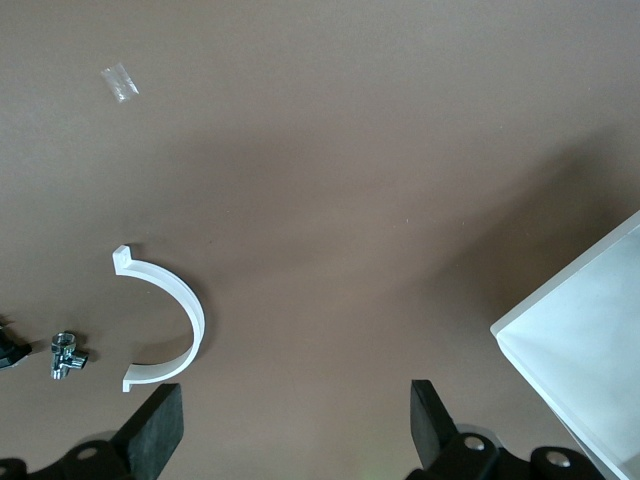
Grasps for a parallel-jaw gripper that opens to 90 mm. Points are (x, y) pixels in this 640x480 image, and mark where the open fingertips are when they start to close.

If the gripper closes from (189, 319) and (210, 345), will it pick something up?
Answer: No

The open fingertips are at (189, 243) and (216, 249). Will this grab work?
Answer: No

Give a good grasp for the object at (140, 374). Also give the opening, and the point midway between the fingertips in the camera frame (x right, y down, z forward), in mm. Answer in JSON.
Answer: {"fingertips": [[188, 325], [213, 328]], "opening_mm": 29, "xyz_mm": [-146, 99, 462]}

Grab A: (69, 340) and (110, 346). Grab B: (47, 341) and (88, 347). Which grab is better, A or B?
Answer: B

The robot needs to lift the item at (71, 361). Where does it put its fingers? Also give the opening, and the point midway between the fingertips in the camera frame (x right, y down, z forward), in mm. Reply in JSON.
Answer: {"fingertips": [[48, 353], [97, 359]], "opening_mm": 57, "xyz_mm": [-308, 139, 474]}

